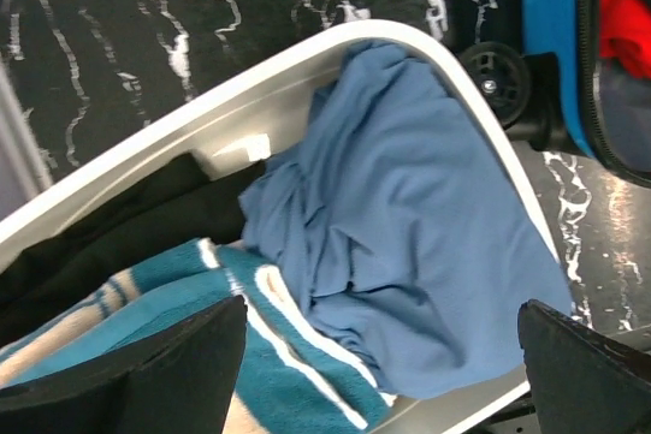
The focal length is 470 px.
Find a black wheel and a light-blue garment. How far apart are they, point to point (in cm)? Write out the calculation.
Black wheel: pixel (496, 66), depth: about 30.0 cm
Light-blue garment: pixel (402, 238), depth: about 24.4 cm
Offset in the image plane: about 12.8 cm
Depth offset = 30.0 - 24.4 = 5.6 cm
Distance = sqrt(offset in the image plane^2 + depth offset^2) = sqrt(12.8^2 + 5.6^2) = 14.0 cm
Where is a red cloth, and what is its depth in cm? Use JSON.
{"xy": [634, 39], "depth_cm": 28.8}
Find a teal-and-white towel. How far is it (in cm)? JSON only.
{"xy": [306, 403], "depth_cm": 32.0}
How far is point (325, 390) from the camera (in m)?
0.327
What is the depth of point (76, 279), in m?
0.289
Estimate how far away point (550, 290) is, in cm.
29.2
